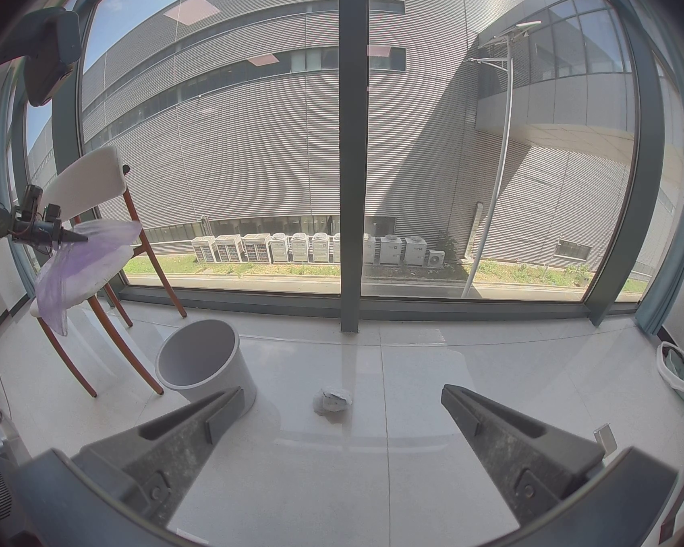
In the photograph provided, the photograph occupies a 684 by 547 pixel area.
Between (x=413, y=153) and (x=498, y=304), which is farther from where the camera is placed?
(x=498, y=304)

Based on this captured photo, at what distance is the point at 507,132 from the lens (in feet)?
1.69

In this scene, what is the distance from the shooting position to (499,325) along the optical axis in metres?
0.77

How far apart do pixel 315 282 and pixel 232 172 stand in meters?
0.54

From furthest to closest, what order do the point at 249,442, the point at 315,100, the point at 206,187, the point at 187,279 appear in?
the point at 187,279 > the point at 206,187 > the point at 315,100 > the point at 249,442

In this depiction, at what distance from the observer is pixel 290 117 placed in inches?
22.36

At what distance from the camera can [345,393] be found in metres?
0.51

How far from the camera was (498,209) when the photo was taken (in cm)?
65.4

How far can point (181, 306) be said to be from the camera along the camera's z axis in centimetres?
81.4

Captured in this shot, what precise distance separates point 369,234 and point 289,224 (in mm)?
299

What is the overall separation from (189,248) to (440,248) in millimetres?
1098

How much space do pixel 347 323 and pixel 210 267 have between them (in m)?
0.69

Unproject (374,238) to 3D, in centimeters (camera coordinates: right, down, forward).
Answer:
(11.8, -13.0, 76.6)

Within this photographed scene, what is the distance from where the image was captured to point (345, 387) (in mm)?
581

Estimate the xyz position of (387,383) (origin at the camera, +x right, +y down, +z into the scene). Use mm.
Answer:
(141, 339, 589)

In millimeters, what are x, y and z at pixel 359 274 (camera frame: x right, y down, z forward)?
(53, 3, 637)

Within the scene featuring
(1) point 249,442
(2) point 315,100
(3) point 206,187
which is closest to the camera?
(1) point 249,442

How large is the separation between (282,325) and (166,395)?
1.664 ft

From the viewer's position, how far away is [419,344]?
719 mm

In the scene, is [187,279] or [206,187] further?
[187,279]

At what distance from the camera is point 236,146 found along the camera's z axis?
61.8 centimetres

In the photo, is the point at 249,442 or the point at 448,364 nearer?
the point at 249,442

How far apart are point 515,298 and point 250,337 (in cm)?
121.5
